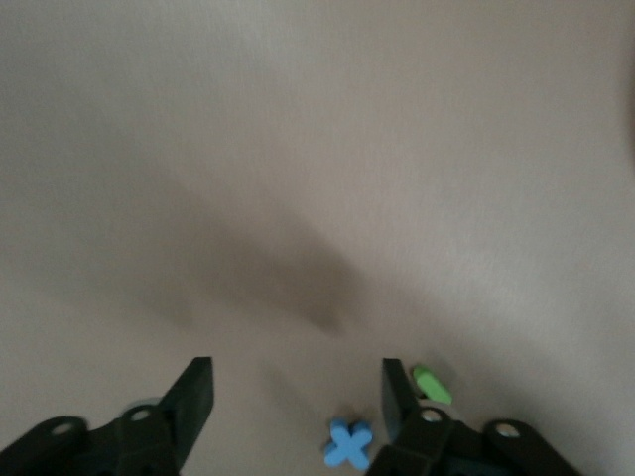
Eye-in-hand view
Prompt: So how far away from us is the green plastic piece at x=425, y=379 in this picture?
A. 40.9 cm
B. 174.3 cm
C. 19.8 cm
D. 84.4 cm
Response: C.

